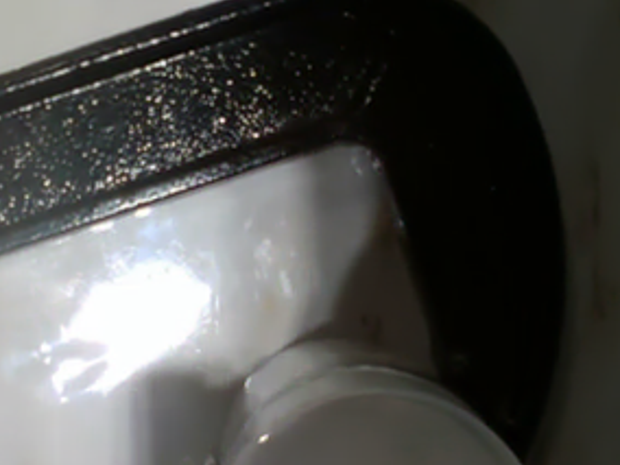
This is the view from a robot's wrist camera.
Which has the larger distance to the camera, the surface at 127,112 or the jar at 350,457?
the surface at 127,112
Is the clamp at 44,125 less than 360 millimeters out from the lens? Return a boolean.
true
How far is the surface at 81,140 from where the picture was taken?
about 260 millimeters
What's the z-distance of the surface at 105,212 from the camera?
about 264 millimeters
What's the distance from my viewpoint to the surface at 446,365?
about 275 millimeters
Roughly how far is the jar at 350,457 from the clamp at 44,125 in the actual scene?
about 121 millimeters
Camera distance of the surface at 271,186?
about 278 millimeters
